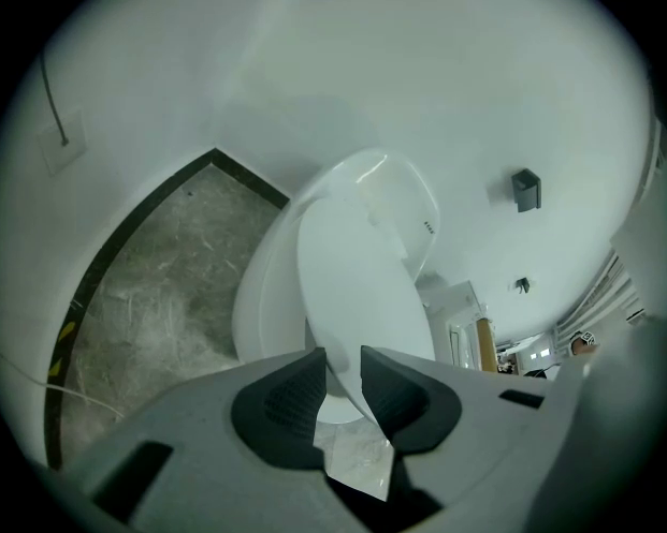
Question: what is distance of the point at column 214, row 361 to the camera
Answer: 409 millimeters, roughly.

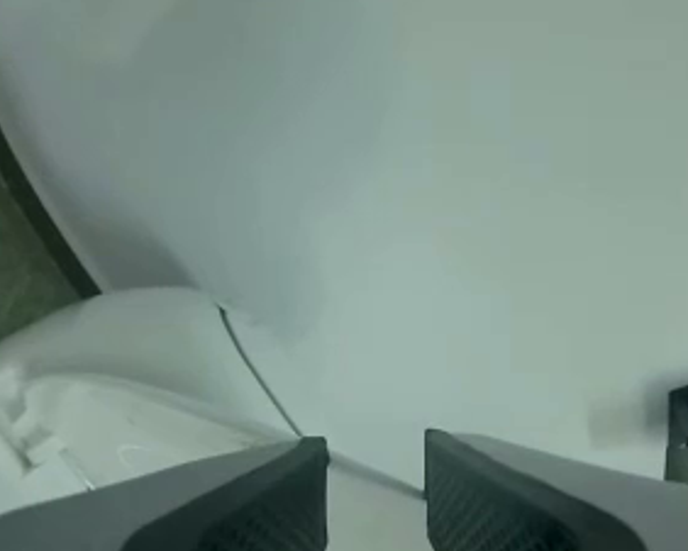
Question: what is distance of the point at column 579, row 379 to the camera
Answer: 495 millimeters, roughly.

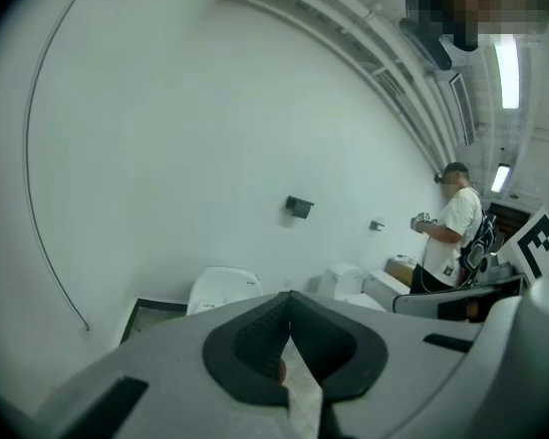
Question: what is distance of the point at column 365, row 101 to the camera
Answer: 1123 millimeters, roughly.

